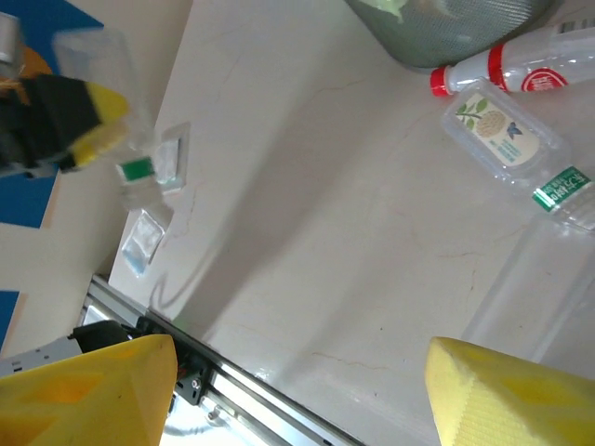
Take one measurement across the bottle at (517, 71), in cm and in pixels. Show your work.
Physical size ≈ 4.7 cm
Endpoints: (509, 41), (522, 90)
Size in pixels = √((522 − 509)² + (90 − 41)²) = 51 px
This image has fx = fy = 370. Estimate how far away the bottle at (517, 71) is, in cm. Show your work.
Depth = focal length × physical size ÷ size in pixels = 370 × 4.7 ÷ 51 = 34.1 cm
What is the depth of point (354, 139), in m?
0.474
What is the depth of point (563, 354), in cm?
31.0
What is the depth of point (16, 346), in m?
0.701
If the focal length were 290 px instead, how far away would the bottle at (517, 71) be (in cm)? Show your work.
Depth = focal length × physical size ÷ size in pixels = 290 × 4.7 ÷ 51 = 26.7 cm
